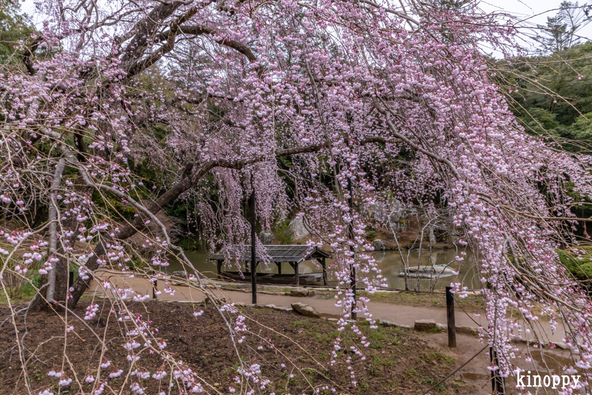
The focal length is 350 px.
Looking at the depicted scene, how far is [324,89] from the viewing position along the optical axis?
269cm

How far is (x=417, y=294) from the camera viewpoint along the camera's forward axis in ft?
21.5

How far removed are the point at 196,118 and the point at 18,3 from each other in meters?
5.35

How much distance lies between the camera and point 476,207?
1621mm

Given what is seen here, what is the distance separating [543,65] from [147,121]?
14.3 ft

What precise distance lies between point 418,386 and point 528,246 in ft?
6.21

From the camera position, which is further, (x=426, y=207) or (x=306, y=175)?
(x=426, y=207)

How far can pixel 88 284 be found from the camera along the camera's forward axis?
3.81m

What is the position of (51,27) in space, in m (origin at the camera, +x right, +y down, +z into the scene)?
(-2.76, -1.92, 3.89)

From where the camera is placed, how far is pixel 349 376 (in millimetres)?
3193

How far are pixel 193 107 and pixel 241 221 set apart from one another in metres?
1.97

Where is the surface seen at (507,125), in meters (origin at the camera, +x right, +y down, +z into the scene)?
(1.40, -0.47, 2.28)

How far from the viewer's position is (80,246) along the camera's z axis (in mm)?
8367

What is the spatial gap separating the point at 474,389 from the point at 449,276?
7297mm

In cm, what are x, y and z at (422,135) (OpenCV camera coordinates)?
(92, -45, 251)

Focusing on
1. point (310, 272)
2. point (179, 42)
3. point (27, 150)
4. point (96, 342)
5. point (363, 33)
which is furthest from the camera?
point (310, 272)

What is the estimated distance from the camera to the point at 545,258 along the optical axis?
2049 millimetres

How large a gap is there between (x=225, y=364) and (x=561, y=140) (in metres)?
3.70

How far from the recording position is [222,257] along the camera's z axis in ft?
25.9

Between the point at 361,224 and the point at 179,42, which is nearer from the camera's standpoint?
the point at 361,224

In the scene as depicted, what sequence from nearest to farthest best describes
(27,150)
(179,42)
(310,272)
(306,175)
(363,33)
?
(363,33)
(27,150)
(179,42)
(306,175)
(310,272)

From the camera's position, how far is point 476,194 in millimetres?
1716

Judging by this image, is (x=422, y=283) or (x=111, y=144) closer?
(x=111, y=144)
